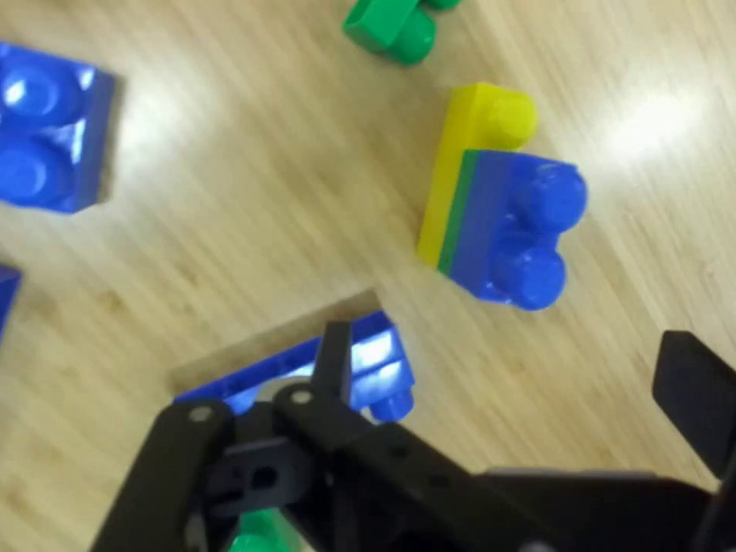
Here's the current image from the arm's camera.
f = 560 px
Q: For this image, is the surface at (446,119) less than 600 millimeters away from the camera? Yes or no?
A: yes
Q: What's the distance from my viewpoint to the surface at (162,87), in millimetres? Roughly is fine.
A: 279 millimeters
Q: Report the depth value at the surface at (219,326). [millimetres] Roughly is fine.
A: 314 millimeters
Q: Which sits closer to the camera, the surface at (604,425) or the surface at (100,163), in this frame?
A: the surface at (100,163)
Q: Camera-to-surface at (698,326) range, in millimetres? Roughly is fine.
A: 375 millimeters
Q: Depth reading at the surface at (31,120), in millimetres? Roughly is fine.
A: 229 millimeters
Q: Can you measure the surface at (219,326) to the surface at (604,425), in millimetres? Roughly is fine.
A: 265 millimeters
